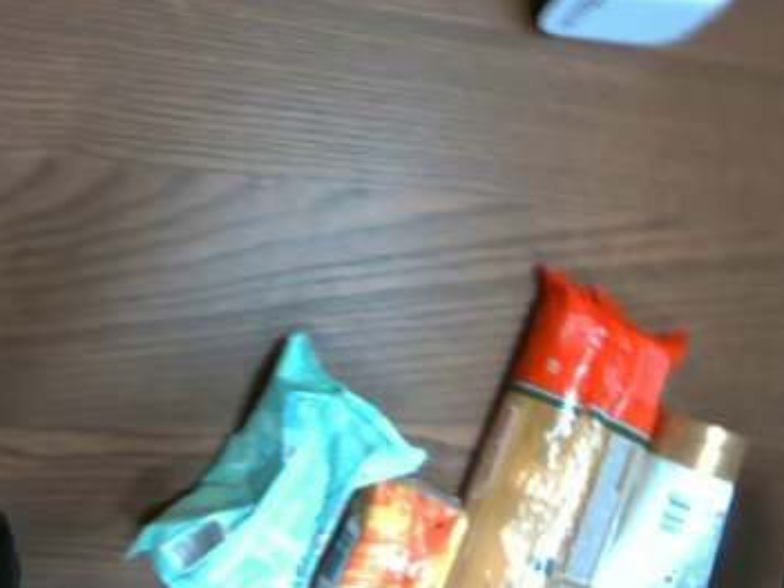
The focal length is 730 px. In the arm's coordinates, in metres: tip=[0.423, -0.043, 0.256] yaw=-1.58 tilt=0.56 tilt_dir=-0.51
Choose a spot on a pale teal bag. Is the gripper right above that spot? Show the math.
Pale teal bag: pixel (235, 546)
Spot straight below the gripper: (230, 377)
Error right in the picture ~ 0.002 m
Error up in the picture ~ -0.072 m
Picture right, in the arm's axes = (cos(yaw), sin(yaw)) = (cos(-1.58), sin(-1.58)) = (-0.009, -1.000)
Picture up, in the arm's axes = (-sin(yaw), cos(yaw)) = (1.000, -0.009)
Move = error right * picture right + error up * picture up = 0.002 * (-0.009, -1.000) + (-0.072) * (1.000, -0.009) = (-0.072, -0.001) m
Goal = tip + move = (0.423, -0.043) + (-0.072, -0.001) = (0.351, -0.044) m
Length of the move = sqrt((-0.072)**2 + (-0.001)**2) = 0.072 m
Lined up (within 0.02 m)? 0.072 >= 0.02, so no
